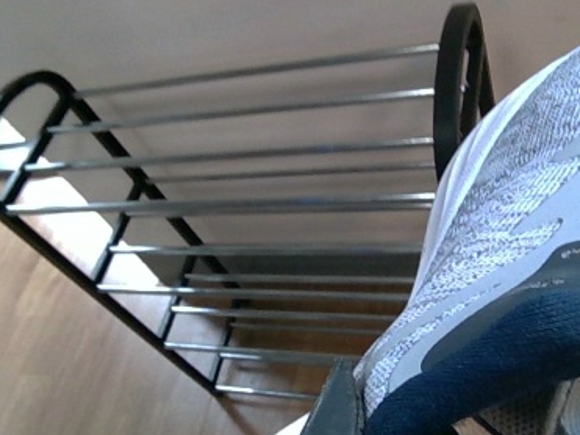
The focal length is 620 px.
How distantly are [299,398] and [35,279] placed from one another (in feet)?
2.513

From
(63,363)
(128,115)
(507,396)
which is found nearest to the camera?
(507,396)

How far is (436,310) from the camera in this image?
0.097 metres

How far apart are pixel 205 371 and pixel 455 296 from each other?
3.554 feet

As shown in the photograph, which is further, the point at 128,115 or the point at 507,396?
the point at 128,115

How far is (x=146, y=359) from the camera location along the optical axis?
1.227m

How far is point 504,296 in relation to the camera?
84mm

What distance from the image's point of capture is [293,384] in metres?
1.078

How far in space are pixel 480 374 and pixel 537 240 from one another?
0.120 feet

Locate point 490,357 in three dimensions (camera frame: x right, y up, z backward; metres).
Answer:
(0.025, -0.018, -0.077)

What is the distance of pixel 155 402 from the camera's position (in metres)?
1.157

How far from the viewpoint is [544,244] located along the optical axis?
3.95 inches

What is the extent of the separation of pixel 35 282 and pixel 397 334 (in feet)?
4.972

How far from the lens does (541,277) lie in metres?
0.086

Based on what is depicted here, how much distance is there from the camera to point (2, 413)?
1.260 metres

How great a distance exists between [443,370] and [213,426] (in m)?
1.075

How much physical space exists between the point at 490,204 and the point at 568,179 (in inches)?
0.68

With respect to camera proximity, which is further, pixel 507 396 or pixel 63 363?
pixel 63 363

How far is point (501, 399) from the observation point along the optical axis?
7.7 cm

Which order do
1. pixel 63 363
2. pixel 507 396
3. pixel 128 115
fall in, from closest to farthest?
pixel 507 396, pixel 128 115, pixel 63 363

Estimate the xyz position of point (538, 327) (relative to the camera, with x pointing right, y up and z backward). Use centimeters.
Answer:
(3.1, -1.4, -7.6)

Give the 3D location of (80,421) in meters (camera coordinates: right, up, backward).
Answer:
(-0.397, -0.389, -1.187)
